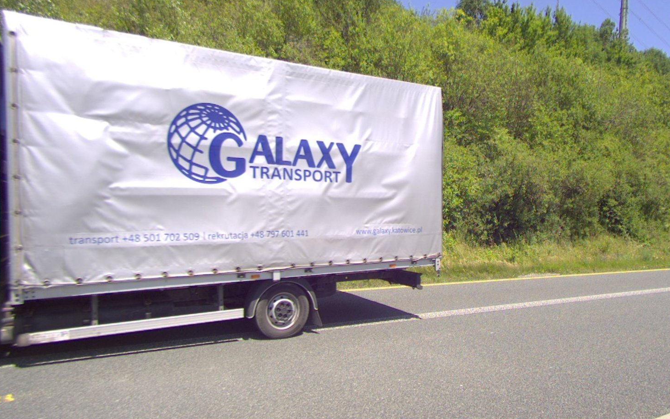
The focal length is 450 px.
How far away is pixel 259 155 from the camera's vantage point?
17.1ft

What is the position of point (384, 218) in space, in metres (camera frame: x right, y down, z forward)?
(0.67, 0.12, 6.01)

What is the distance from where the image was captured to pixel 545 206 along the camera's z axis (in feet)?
59.7

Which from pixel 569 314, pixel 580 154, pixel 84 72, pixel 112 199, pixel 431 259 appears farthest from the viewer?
pixel 580 154

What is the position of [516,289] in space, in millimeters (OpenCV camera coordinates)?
(3800, 1613, 9207)

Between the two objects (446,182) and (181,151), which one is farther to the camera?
(446,182)

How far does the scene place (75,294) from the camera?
4.52 metres

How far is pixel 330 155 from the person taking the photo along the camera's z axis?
5.66m

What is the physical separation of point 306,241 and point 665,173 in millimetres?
26403

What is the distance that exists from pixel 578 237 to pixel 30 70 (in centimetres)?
1958

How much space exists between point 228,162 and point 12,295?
238 cm

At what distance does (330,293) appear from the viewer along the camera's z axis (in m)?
5.74

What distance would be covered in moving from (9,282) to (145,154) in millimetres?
1620

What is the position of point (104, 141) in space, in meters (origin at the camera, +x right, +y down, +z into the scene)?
(-2.26, -0.65, 4.64)

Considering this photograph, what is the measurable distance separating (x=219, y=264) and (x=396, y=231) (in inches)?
93.6

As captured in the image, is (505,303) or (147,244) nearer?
(147,244)

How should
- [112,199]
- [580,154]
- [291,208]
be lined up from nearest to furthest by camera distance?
[112,199]
[291,208]
[580,154]

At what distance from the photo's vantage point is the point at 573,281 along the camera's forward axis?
10.6m

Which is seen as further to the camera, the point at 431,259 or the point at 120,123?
the point at 431,259

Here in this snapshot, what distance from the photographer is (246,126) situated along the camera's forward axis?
512 centimetres

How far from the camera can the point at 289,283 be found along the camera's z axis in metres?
6.19

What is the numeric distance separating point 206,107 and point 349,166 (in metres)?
1.84

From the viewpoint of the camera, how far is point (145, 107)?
469 centimetres
